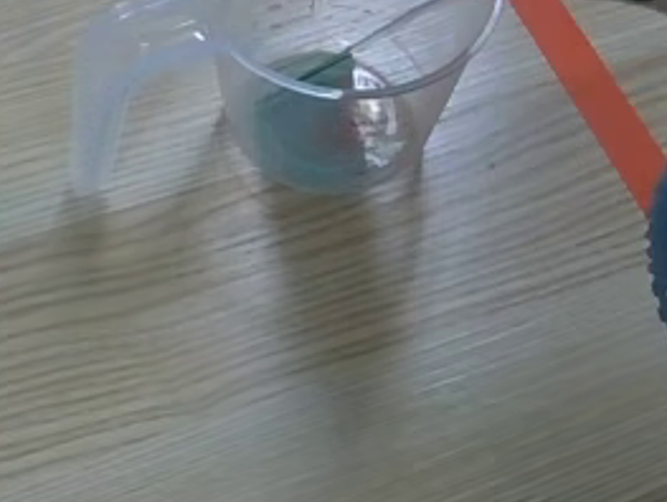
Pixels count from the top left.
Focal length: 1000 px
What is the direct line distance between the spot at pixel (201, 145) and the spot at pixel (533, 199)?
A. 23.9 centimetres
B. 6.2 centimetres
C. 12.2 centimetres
C.
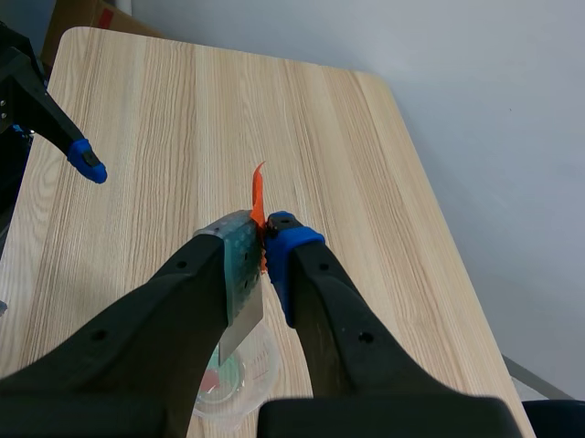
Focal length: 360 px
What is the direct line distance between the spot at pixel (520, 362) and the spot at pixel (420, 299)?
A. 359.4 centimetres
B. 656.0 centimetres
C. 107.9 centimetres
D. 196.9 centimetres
C.
